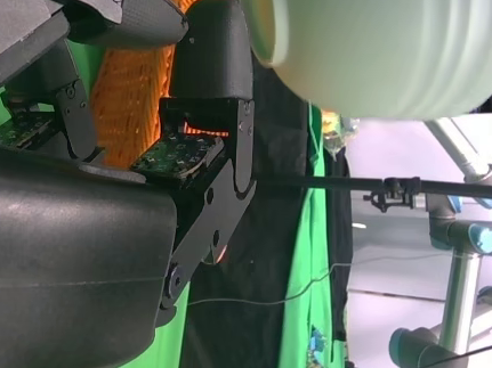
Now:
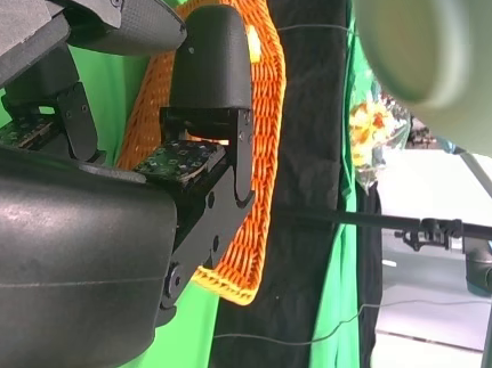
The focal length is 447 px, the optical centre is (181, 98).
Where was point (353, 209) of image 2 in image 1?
[321, 173]
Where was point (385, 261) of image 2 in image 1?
[355, 224]
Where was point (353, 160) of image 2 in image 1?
[320, 128]
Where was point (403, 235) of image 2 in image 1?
[371, 198]
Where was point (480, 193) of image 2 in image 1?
[441, 154]
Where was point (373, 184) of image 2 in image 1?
[341, 149]
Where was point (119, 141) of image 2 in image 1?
hidden
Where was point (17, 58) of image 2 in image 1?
on the gripper
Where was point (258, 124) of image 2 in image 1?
hidden
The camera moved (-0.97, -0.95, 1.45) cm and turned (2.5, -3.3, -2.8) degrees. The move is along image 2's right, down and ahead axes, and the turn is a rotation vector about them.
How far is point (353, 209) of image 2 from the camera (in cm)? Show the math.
In image 1: (321, 173)
Lens distortion: small
Corrected for the turn = (321, 173) rotated by (-2.5, 3.3, 2.8) degrees = (347, 203)
Shift in x = 347 − 353 = -6 px, too small to triangulate
Depth by eye ≈ 97.0 cm
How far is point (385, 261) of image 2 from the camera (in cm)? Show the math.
In image 1: (355, 224)
Lens distortion: small
Corrected for the turn = (355, 224) rotated by (-2.5, 3.3, 2.8) degrees = (381, 258)
Shift in x = 381 − 385 = -4 px, too small to triangulate
Depth by eye ≈ 149.1 cm
